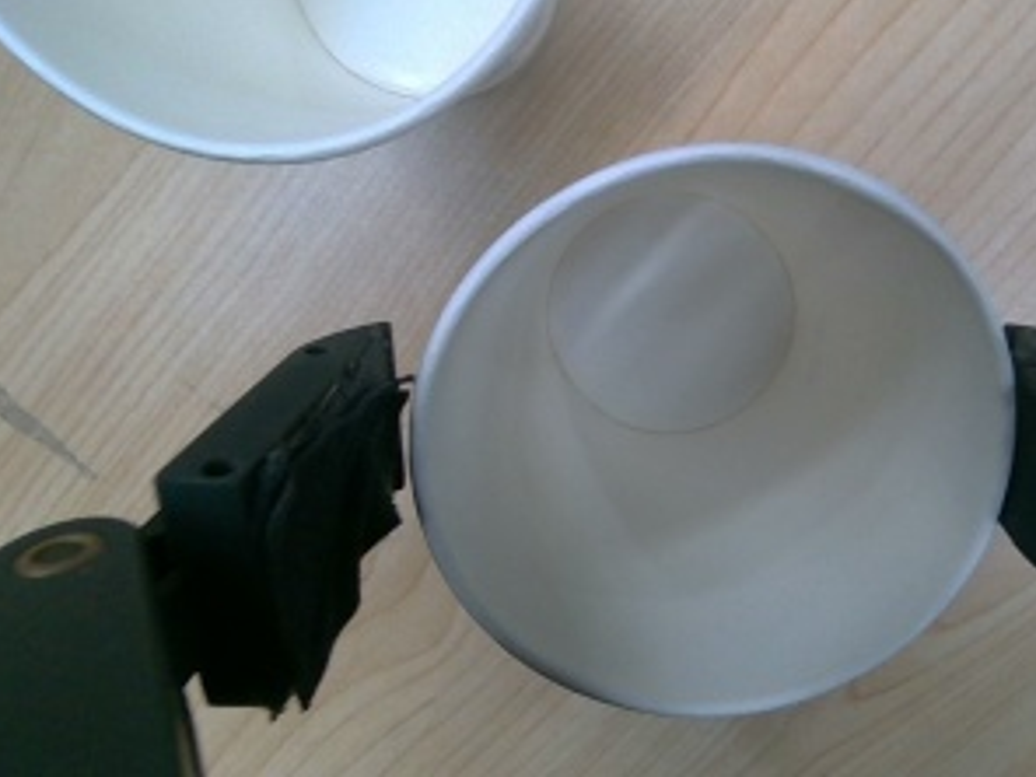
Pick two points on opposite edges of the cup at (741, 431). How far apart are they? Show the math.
Physical span ≈ 6.6 cm
Opposite edges: (414, 405), (1010, 454)
Span in the image = √((1010 − 414)² + (454 − 405)²) = 598 px
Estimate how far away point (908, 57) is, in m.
0.15
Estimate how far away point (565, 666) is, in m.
0.09
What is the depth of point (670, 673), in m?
0.09
